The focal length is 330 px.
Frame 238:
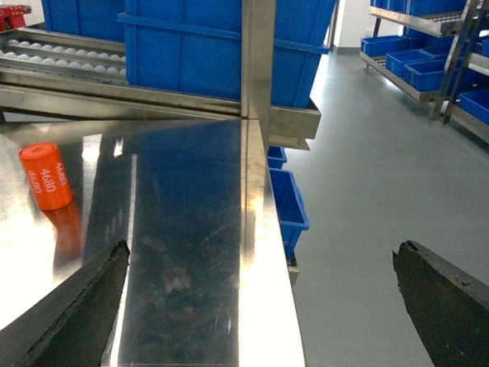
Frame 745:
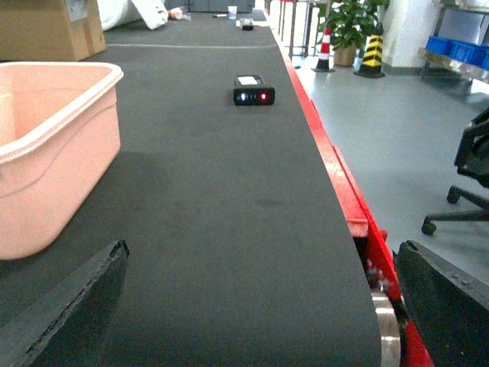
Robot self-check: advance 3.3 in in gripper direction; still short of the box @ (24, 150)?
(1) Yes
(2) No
1

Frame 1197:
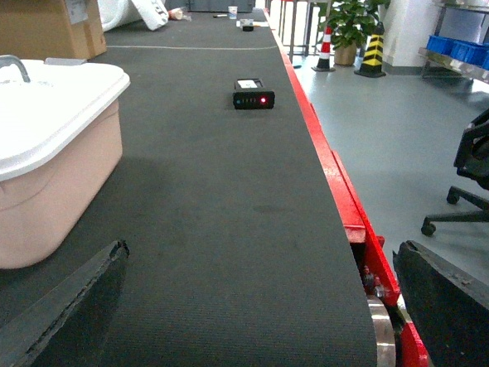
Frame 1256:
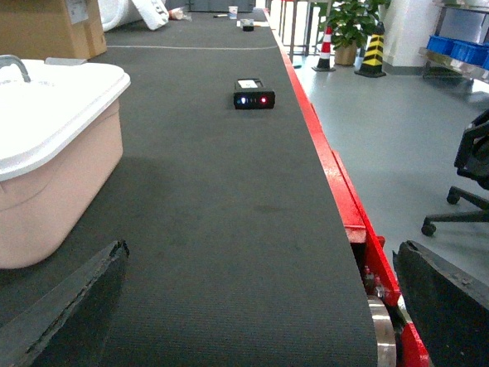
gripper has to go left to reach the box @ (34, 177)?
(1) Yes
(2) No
1

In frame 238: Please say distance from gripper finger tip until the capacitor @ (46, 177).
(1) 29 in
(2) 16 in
2

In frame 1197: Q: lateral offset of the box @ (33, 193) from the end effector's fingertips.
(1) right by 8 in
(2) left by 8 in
2

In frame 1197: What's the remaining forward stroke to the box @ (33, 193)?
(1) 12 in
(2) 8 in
2

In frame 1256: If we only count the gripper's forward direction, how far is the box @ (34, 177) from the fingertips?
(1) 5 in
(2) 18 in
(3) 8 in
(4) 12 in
3

